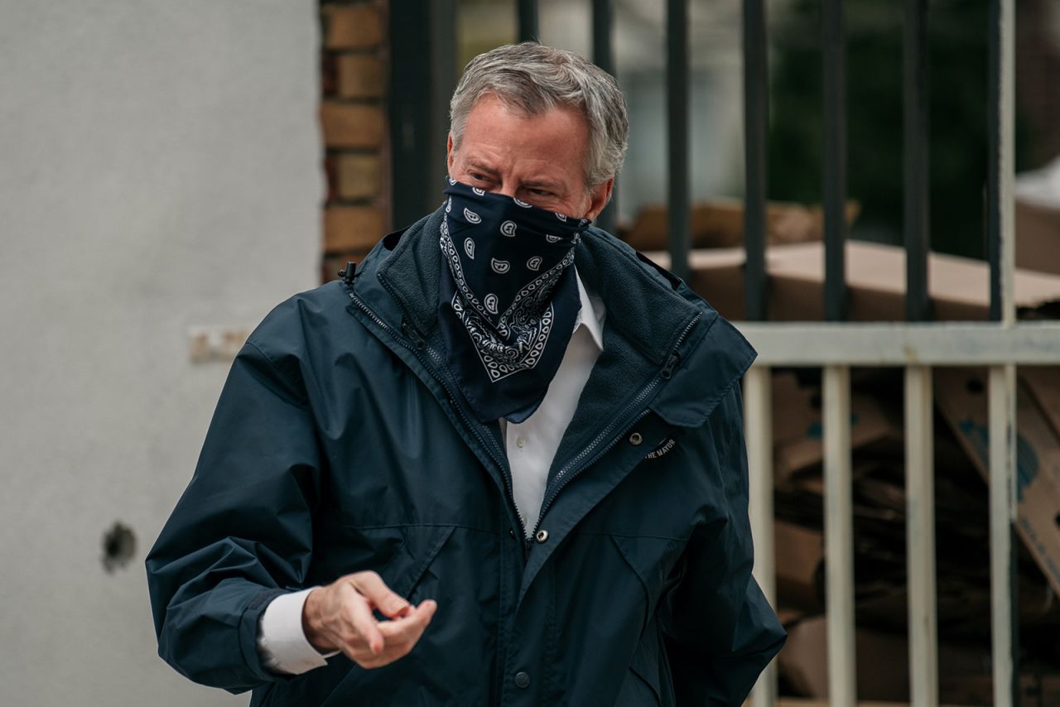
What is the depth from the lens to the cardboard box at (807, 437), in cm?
725.4
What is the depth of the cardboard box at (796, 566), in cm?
710.9
